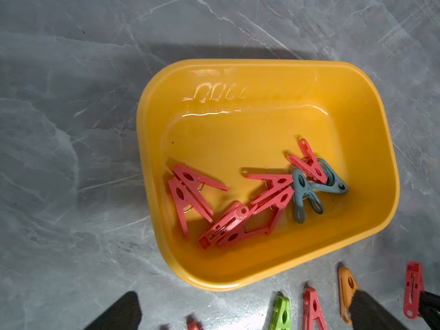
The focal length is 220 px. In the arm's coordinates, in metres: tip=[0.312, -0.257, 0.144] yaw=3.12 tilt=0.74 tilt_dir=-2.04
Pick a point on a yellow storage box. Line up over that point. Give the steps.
Yellow storage box: pixel (268, 66)
Where the gripper would land: (205, 261)
Error right in the image: about 0.039 m
Error up in the image: about 0.155 m
Image right, in the arm's axes = (cos(yaw), sin(yaw)) = (cos(3.12), sin(3.12)) = (-1.000, 0.022)
Image up, in the arm's axes = (-sin(yaw), cos(yaw)) = (-0.022, -1.000)
Move = error right * image right + error up * image up = 0.039 * (-1.000, 0.022) + 0.155 * (-0.022, -1.000) = (-0.042, -0.154) m
Target = tip + move = (0.312, -0.257) + (-0.042, -0.154) = (0.270, -0.411) m
Distance to move = sqrt((-0.042)^2 + (-0.154)^2) = 0.160 m
Lined up before moving (within 0.02 m)? 0.160 >= 0.02, so no
